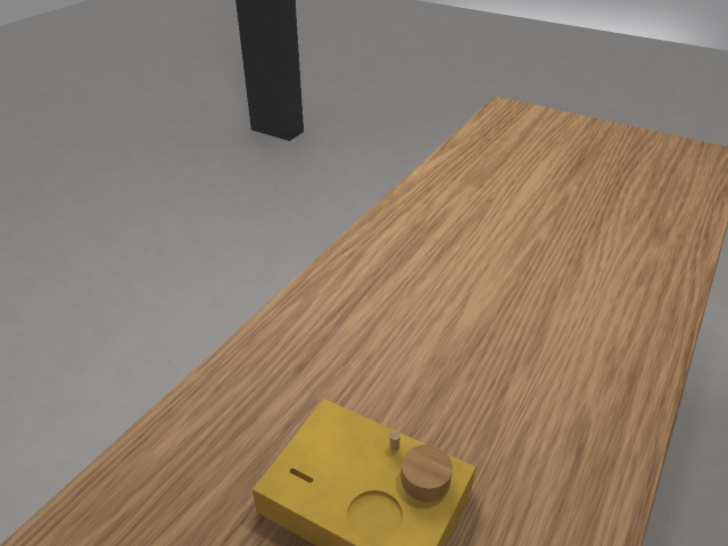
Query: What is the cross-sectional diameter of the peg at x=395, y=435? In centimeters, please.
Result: roughly 1.0cm
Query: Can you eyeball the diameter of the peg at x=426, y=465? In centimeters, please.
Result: roughly 4.7cm
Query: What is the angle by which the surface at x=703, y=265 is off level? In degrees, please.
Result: roughly 0 deg
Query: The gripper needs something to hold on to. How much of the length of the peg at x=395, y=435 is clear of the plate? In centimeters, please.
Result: roughly 1.9cm
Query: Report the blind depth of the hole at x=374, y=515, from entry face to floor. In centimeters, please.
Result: roughly 0.5cm
